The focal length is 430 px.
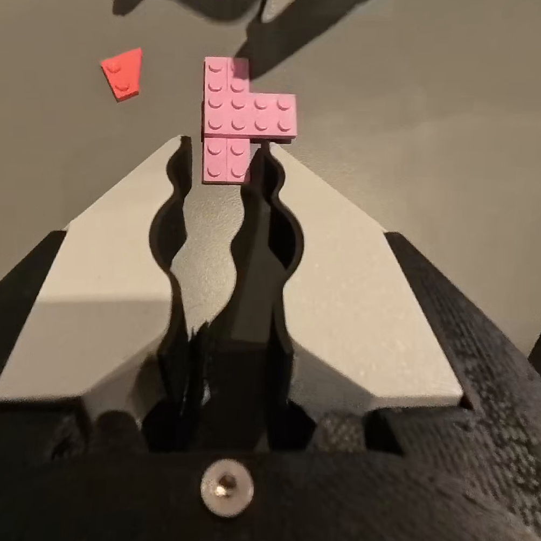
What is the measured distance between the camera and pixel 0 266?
133mm

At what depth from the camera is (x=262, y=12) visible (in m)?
0.119

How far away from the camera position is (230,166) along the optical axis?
145 mm

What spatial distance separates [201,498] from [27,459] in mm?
24

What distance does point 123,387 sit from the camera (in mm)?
68

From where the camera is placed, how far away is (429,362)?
0.075 metres

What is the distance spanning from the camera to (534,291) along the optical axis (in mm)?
161

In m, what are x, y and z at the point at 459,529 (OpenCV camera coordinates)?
(0.020, 0.027, 0.055)

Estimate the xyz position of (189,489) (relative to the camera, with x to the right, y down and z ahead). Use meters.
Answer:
(-0.010, 0.024, 0.055)

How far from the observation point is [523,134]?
16.7cm

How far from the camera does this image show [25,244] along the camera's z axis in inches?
5.29

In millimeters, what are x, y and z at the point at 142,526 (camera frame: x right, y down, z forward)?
(-14, 27, 52)

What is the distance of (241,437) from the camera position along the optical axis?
14.1 cm
